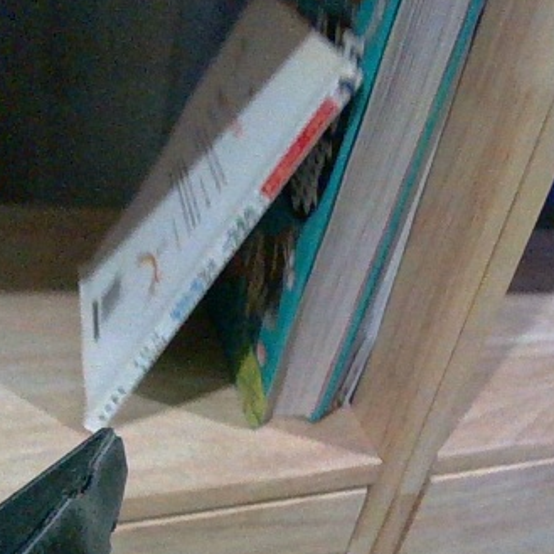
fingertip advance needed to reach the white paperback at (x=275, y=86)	22.8 centimetres
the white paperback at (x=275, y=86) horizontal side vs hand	left
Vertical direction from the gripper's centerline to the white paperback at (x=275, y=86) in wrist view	up
